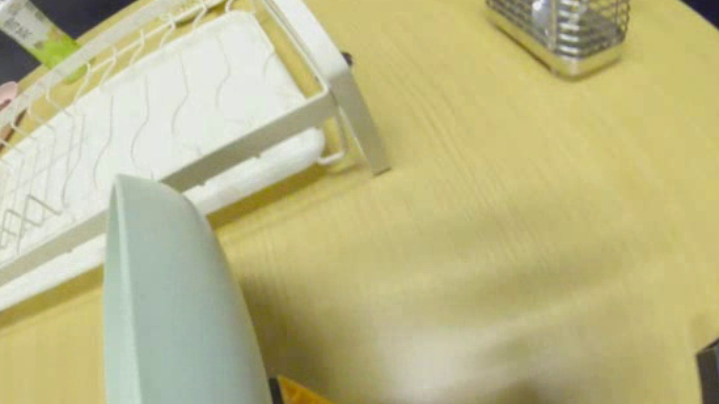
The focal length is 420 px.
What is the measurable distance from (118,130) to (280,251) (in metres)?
0.242

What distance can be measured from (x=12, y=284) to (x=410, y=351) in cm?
30.0

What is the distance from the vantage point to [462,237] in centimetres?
21.1

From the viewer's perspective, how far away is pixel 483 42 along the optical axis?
29.0cm

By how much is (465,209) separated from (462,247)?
24mm

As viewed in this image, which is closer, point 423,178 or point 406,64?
point 423,178

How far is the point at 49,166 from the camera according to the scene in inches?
13.93

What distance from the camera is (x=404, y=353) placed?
18.1 cm

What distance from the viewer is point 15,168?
37.8 cm

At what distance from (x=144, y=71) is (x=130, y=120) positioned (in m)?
0.088

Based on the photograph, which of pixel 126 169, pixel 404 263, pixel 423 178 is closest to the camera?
pixel 404 263

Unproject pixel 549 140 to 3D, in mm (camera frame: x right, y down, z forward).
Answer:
(115, -41, 229)

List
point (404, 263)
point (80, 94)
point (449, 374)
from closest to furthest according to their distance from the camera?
point (449, 374) < point (404, 263) < point (80, 94)

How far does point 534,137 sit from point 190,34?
0.358 metres

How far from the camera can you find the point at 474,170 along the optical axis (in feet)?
0.761

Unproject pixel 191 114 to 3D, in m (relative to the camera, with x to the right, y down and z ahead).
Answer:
(-0.136, -0.086, 0.325)

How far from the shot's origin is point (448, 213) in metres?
0.221

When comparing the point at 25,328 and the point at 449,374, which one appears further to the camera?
the point at 25,328

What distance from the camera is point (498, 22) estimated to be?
11.40 inches

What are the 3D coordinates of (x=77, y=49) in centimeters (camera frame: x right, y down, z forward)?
(-35.3, -24.6, 43.3)

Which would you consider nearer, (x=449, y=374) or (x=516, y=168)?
(x=449, y=374)

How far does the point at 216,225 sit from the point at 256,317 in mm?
78

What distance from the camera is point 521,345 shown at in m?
0.170
